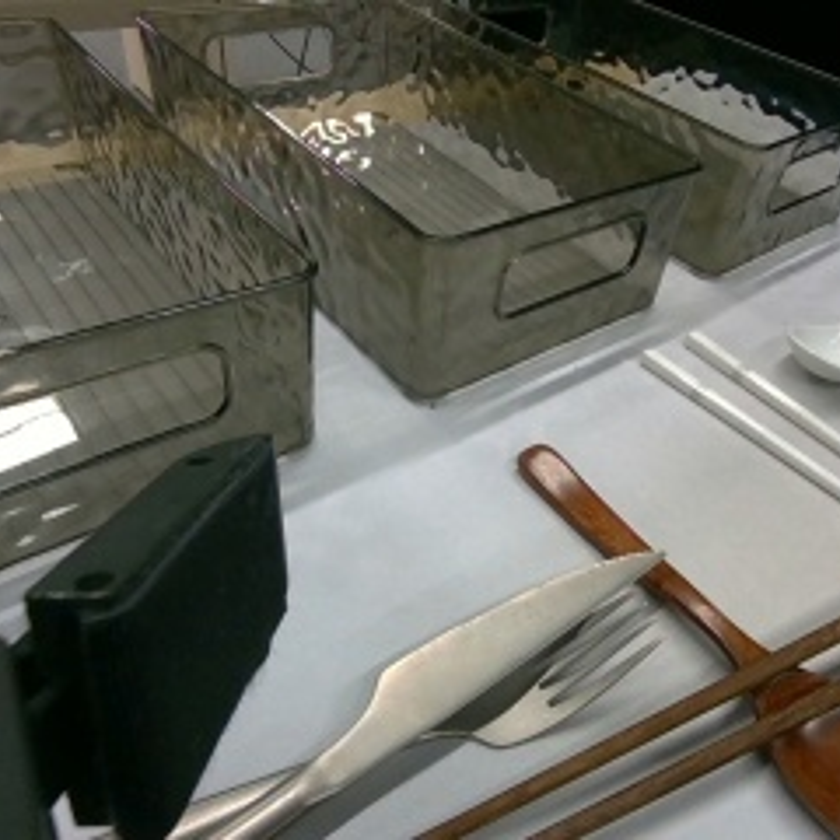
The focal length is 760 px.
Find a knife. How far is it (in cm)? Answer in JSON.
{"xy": [428, 684], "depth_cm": 20.8}
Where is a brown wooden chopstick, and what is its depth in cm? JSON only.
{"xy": [533, 785], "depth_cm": 19.8}
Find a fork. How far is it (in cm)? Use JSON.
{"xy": [547, 691], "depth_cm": 22.3}
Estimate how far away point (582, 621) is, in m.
0.236
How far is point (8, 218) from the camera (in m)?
0.361
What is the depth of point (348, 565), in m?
0.249
